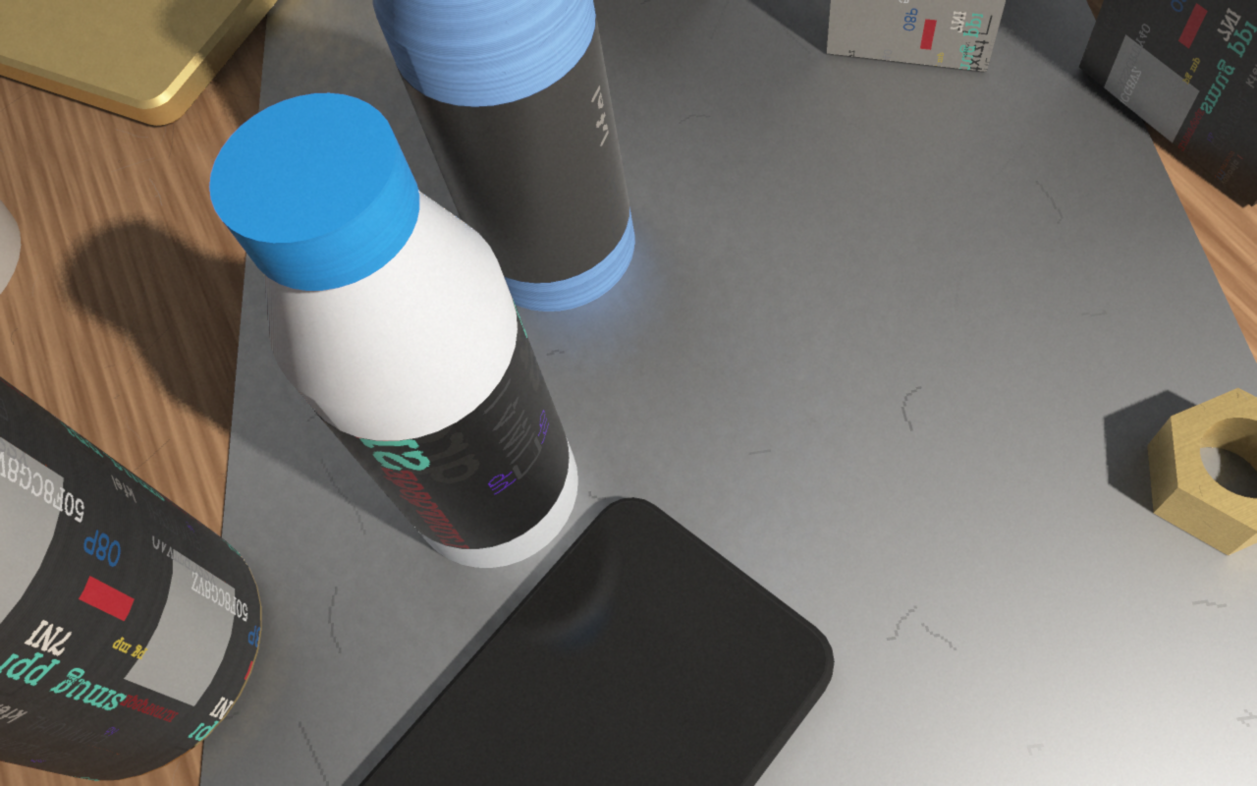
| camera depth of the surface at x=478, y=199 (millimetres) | 256 |
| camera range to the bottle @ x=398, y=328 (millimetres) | 173 |
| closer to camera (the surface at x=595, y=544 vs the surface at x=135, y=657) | surface at x=135, y=657 |
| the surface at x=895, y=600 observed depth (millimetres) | 248 |
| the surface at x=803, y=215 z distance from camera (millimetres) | 304 |
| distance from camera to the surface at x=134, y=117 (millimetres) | 352 |
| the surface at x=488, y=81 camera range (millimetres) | 217 |
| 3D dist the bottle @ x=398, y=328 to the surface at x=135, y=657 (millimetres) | 98 |
